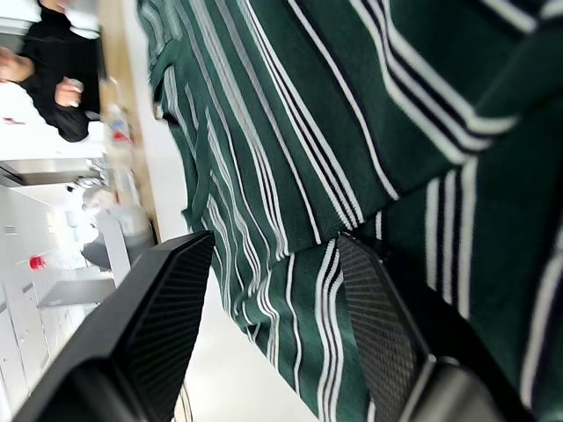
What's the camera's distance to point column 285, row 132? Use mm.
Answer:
113 millimeters
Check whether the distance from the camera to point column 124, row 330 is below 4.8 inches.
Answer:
Yes
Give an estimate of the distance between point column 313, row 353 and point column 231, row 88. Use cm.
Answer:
14.4 centimeters
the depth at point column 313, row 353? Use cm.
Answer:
12.4 centimeters
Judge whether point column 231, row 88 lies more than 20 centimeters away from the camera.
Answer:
No
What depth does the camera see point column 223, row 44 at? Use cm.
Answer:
14.7 centimeters
